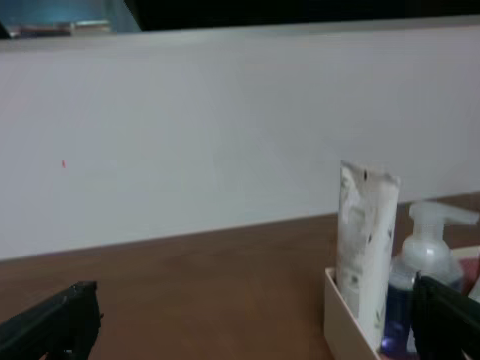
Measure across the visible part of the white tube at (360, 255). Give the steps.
Physical size ≈ 5.1 cm
Opposite edges: (337, 254), (390, 257)
Size in the image = √((390 - 337)² + (257 - 254)²) = 53 px
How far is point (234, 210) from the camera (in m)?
0.652
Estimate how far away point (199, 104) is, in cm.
57.5
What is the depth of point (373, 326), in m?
0.306
